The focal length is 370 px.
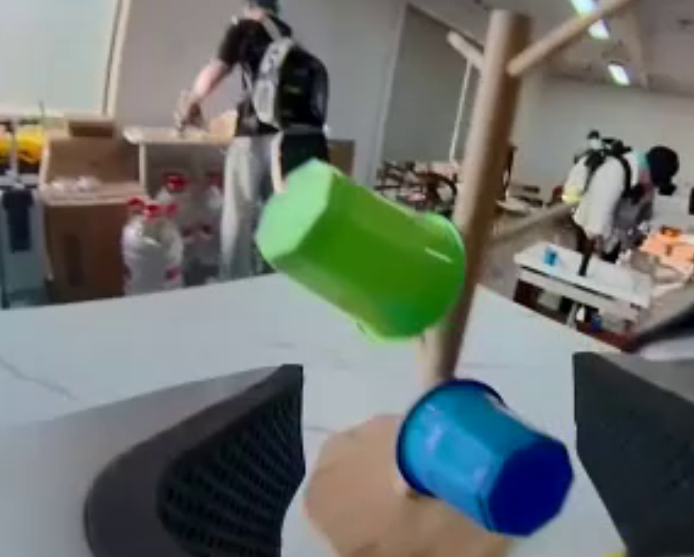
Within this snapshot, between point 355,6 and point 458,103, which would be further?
point 458,103

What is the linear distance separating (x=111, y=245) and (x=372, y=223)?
1896 millimetres

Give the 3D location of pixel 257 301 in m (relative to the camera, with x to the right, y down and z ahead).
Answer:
(-0.124, 0.034, 0.534)

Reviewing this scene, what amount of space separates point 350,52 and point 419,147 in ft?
5.464

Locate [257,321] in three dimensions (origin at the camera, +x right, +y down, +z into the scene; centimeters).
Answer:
(-11.4, 5.6, 49.6)

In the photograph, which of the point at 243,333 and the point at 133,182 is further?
the point at 133,182

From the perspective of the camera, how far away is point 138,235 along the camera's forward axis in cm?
152.9

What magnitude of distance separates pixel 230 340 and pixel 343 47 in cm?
310.5

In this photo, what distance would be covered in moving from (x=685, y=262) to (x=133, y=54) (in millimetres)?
5513

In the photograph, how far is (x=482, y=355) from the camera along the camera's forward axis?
0.469 metres

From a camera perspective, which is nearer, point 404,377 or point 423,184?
point 404,377

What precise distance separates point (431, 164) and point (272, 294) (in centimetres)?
440.3

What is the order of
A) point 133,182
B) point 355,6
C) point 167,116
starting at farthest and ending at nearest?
point 355,6 > point 167,116 > point 133,182

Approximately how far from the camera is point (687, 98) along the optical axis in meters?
3.324

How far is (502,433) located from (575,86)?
6304 millimetres

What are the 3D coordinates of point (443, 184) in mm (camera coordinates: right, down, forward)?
(1223, -1191, 4513)

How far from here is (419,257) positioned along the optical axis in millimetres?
156

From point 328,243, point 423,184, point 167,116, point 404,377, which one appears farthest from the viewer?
point 423,184

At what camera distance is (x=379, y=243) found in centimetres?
14.8

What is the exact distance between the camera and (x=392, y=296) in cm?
15.8

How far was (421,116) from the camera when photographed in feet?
13.159

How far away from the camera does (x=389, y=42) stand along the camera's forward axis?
3075 millimetres

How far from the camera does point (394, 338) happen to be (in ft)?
0.592
